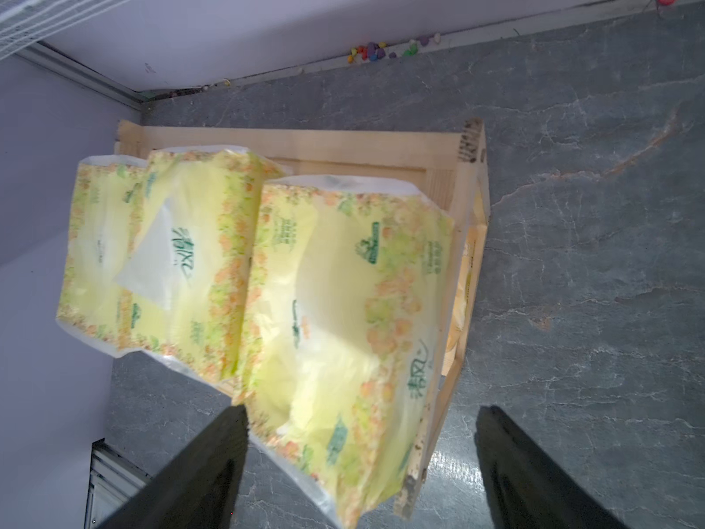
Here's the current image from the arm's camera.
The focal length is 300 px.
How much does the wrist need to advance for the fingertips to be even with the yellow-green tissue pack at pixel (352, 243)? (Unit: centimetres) About 5.1cm along the axis.
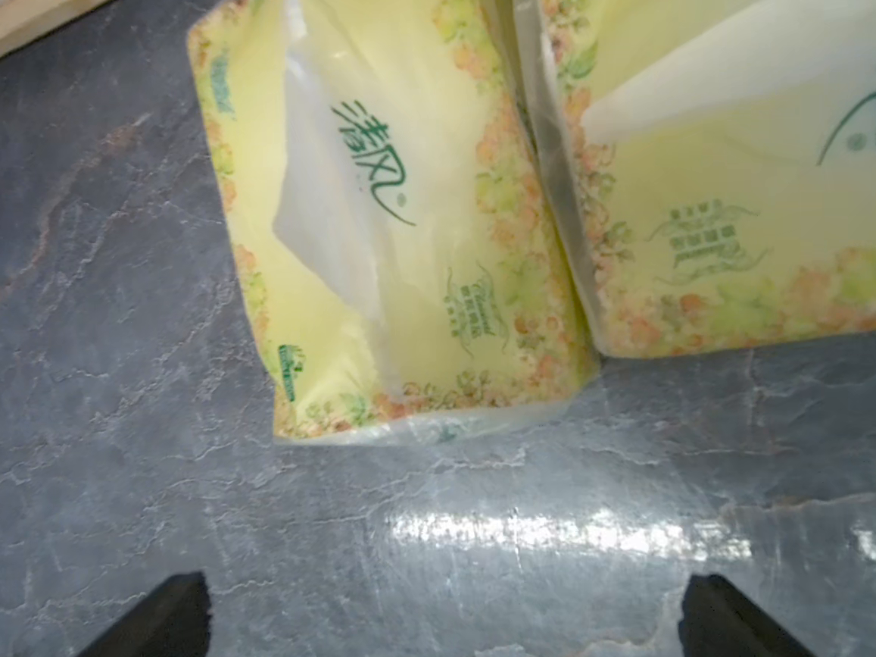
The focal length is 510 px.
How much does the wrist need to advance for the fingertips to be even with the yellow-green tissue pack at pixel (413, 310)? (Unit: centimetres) About 4.7cm along the axis.
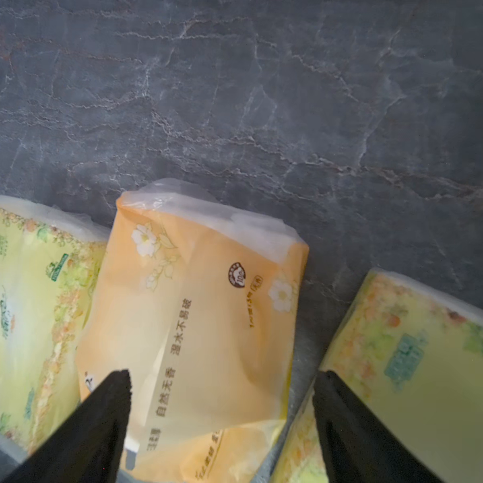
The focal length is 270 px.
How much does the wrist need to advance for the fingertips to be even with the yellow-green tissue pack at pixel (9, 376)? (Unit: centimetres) About 4.4cm along the axis.
